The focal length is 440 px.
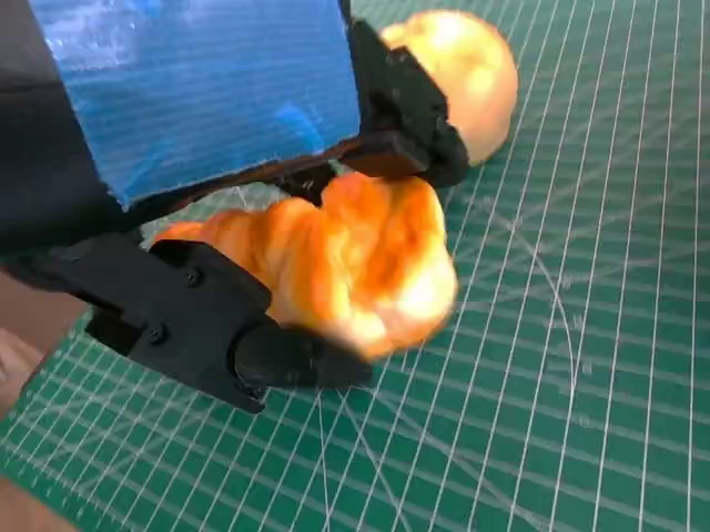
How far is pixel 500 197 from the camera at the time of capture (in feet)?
0.586

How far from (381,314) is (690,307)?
9.8 centimetres

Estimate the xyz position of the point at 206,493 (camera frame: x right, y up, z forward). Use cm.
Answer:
(-4.9, -7.6, 14.5)

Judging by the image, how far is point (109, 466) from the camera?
161 mm

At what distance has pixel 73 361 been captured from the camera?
7.68 inches

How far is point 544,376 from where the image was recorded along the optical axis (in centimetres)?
13.5

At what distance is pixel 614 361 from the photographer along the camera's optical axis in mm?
132

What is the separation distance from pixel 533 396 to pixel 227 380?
9.3cm

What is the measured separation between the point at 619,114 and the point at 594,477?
149 mm

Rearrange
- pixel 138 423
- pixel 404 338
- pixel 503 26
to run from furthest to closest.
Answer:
pixel 503 26, pixel 138 423, pixel 404 338

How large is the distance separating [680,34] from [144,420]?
0.950ft

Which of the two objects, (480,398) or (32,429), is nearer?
(480,398)

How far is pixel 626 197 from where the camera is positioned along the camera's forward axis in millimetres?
162

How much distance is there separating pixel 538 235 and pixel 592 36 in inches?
5.12

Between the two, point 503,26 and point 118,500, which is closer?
point 118,500

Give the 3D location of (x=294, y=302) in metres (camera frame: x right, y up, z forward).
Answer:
(-0.017, -0.009, 0.123)

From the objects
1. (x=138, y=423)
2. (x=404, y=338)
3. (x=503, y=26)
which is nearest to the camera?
(x=404, y=338)

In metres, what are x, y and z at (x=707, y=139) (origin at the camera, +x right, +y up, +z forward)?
(0.136, 0.050, 0.166)

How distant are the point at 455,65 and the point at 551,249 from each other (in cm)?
7.9

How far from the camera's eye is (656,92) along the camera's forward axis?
7.32 inches

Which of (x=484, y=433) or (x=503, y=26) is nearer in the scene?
(x=484, y=433)

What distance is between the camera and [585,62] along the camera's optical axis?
210 mm

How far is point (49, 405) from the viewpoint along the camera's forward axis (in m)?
0.185
